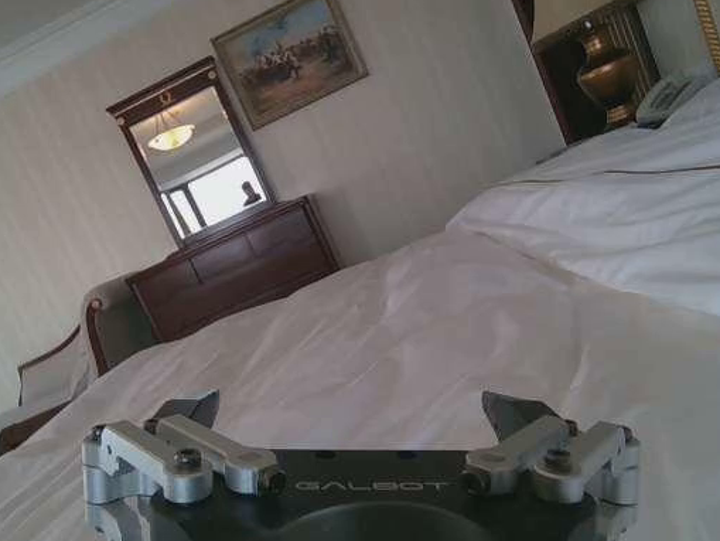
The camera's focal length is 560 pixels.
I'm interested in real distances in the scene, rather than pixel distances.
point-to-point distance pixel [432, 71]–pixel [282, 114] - 3.1 ft
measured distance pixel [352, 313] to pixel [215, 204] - 8.8 ft
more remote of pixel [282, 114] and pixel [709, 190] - pixel [282, 114]
